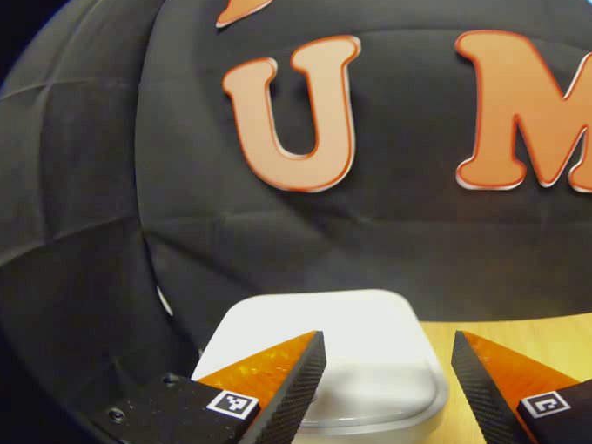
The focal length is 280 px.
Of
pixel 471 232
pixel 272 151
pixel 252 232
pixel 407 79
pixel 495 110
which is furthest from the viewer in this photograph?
pixel 252 232

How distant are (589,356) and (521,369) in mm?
639

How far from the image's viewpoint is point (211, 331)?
2.848ft

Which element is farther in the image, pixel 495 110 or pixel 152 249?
pixel 152 249

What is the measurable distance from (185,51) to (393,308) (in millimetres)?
829

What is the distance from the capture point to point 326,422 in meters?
0.165

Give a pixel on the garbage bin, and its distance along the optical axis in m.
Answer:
(369, 410), 0.166 m

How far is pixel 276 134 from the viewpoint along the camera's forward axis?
1.856ft

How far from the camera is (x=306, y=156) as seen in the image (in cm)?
54.9

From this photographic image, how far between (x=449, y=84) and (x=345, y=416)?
53.9 cm

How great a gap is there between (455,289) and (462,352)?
49.6 cm

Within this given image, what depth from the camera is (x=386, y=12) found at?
1.220ft

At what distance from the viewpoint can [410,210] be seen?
497 millimetres

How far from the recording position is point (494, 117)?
0.348 metres

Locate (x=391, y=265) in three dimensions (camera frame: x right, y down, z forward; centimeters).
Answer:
(20.3, 11.0, 57.0)

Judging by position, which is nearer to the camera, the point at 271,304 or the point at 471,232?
the point at 271,304

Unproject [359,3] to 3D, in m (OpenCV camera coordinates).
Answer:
(0.077, -0.496, 0.389)

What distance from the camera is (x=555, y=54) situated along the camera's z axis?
0.241 meters
